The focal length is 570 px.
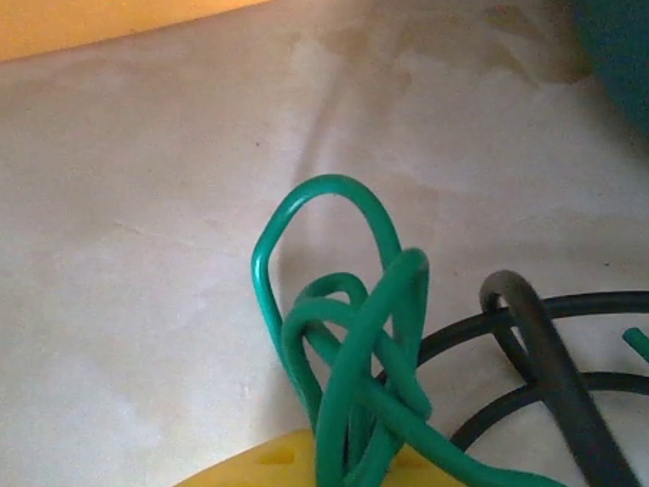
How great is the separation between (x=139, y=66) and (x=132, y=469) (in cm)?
7.7

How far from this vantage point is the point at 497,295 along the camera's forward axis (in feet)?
0.321

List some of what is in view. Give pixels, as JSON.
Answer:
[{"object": "green cable", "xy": [360, 327]}]

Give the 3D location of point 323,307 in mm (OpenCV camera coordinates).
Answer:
(0, 8, 69)

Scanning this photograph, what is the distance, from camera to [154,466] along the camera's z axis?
9.4 centimetres

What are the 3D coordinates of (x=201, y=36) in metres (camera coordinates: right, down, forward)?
(-0.025, -0.043, 0.118)

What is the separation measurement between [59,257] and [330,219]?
0.165ft

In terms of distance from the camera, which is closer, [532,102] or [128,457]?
[128,457]

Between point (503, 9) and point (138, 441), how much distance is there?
0.375 feet

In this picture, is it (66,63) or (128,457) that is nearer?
(128,457)

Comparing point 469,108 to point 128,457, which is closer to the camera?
point 128,457

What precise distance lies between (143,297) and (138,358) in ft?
0.036

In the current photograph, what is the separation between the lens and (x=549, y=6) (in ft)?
0.407

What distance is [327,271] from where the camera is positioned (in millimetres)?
105

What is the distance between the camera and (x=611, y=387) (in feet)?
0.325

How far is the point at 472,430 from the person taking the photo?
9.6 cm

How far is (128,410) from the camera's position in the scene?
9.7 centimetres

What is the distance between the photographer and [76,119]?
11.1cm
